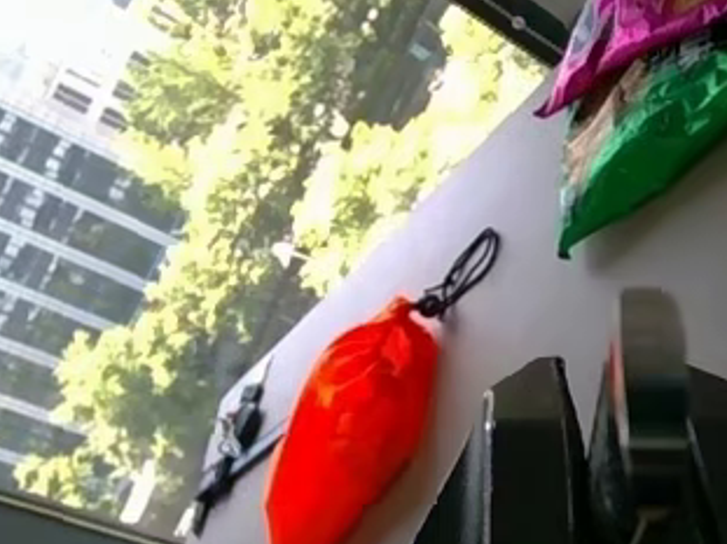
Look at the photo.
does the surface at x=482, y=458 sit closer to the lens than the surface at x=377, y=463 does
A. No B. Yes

B. Yes

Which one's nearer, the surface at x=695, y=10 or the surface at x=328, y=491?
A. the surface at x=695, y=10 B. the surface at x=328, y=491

A. the surface at x=695, y=10

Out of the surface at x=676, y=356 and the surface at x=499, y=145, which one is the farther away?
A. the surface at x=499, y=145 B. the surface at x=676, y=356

A. the surface at x=499, y=145

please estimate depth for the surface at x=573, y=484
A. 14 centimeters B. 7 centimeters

B. 7 centimeters

